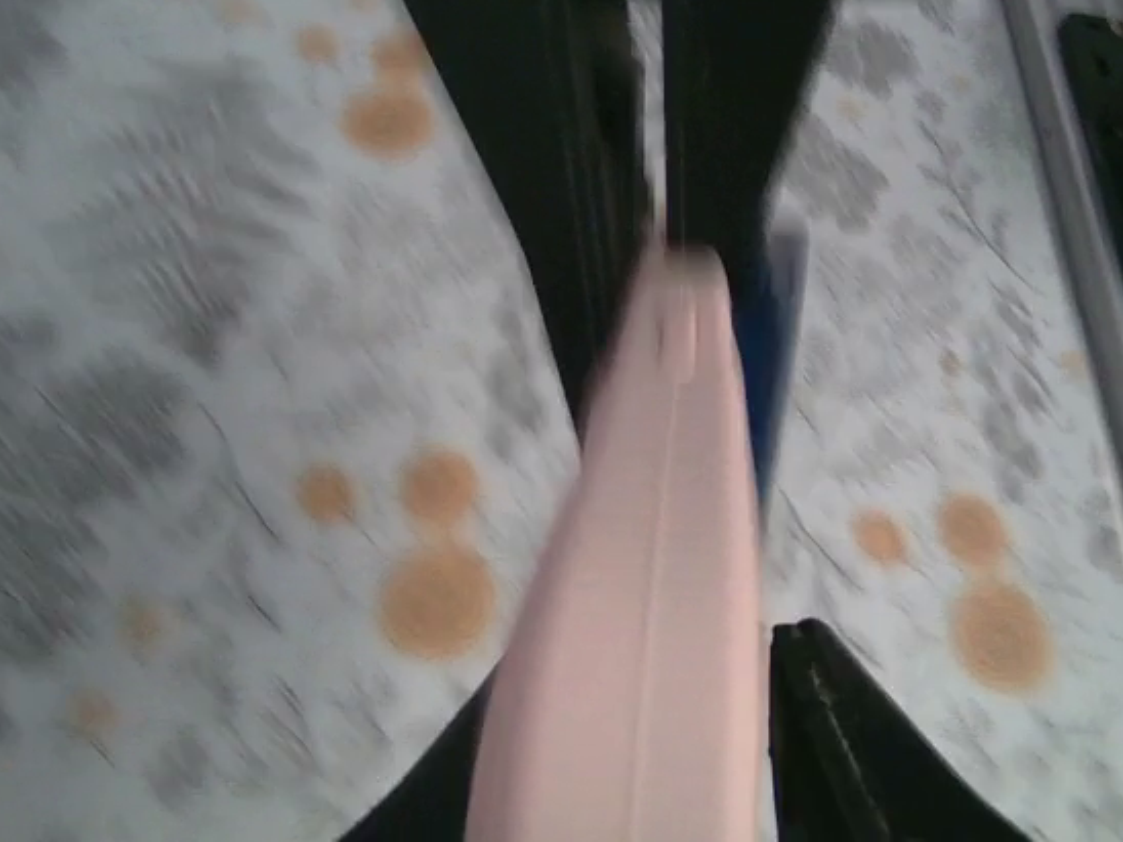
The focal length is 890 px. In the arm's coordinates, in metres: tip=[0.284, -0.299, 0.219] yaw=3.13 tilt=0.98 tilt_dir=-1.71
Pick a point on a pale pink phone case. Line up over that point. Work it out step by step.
Pale pink phone case: pixel (621, 728)
Where the gripper would land: (676, 668)
Offset right in the picture ≈ -0.010 m
Offset up in the picture ≈ -0.010 m
Picture right, in the arm's axes = (cos(yaw), sin(yaw)) = (cos(3.13), sin(3.13)) = (-1.000, 0.012)
Picture up, in the arm's axes = (-sin(yaw), cos(yaw)) = (-0.012, -1.000)
Move = offset right × picture right + offset up × picture up = -0.010 × (-1.000, 0.012) + (-0.010) × (-0.012, -1.000) = (0.010, 0.010) m
Goal = tip + move = (0.284, -0.299) + (0.010, 0.010) = (0.294, -0.289) m
Distance to move = √(0.010² + 0.010²) = 0.014 m
Lined up already (within 0.02 m)? 0.014 < 0.02, so yes
